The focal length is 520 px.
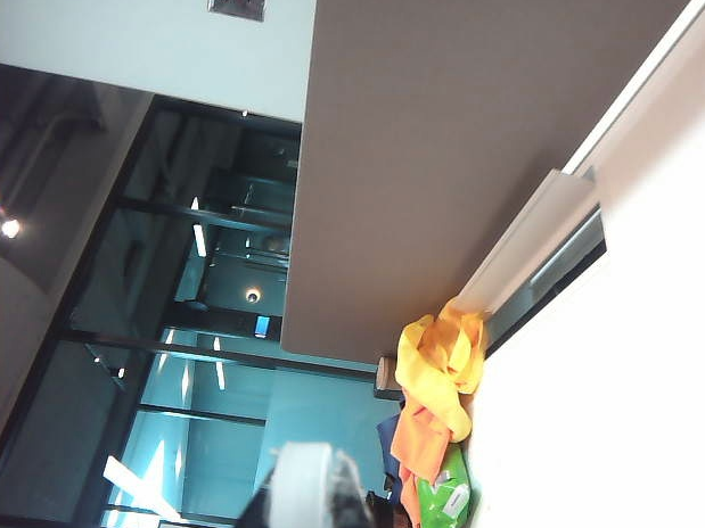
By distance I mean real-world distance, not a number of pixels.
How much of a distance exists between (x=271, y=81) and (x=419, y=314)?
1490mm

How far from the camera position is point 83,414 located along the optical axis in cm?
377.6

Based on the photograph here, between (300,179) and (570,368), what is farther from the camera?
(300,179)

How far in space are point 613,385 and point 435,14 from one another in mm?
386

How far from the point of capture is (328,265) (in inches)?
34.41

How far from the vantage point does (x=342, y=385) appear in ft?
11.199

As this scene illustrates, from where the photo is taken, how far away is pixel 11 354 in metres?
2.956

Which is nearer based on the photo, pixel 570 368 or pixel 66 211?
pixel 570 368

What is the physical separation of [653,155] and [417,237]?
1.146 ft

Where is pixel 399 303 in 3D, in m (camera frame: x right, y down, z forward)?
(0.088, 0.074, 0.968)

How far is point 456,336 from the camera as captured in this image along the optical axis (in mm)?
892

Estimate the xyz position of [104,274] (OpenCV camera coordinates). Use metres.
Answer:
(-1.915, 0.084, 4.053)

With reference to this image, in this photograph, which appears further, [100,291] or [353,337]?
[100,291]

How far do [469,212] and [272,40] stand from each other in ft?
5.230

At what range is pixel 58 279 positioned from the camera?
11.385 feet

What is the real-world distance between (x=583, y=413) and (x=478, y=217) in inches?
11.71

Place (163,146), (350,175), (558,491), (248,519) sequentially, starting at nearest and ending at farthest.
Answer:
(248,519), (558,491), (350,175), (163,146)

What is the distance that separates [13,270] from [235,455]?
199.4 centimetres

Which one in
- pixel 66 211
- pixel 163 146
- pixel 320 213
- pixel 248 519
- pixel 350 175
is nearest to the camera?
pixel 248 519

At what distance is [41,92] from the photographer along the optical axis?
3.361 m

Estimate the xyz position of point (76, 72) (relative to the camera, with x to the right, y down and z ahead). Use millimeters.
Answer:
(-1132, -789, 2162)

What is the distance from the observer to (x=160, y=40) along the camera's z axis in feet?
6.706

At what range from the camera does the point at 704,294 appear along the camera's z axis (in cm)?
39.9
